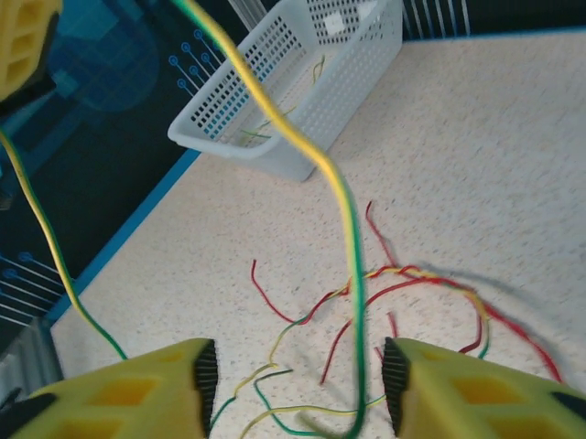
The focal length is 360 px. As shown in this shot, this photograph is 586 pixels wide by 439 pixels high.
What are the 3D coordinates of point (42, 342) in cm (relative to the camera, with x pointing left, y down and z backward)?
(42.4, 20.1, -59.7)

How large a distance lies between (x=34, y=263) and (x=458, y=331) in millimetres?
689

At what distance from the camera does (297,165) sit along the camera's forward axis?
0.446 m

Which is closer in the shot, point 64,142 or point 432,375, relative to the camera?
point 432,375

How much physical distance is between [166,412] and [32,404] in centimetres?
2.3

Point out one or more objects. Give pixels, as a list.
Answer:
- cable [339, 197]

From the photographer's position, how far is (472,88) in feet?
1.392

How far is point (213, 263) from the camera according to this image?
487 mm

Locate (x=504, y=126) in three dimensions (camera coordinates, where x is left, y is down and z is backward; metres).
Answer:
(-0.219, -0.101, -0.371)

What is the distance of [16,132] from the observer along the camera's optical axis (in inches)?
22.20

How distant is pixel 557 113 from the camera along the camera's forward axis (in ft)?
1.143

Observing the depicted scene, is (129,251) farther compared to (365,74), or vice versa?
(129,251)

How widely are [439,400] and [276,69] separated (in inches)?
25.78

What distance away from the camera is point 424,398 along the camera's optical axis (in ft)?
0.217

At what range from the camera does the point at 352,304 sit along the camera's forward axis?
0.348 metres

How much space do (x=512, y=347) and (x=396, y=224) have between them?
0.503ft

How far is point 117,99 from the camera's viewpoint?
2.105ft

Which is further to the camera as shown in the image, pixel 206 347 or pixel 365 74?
pixel 365 74
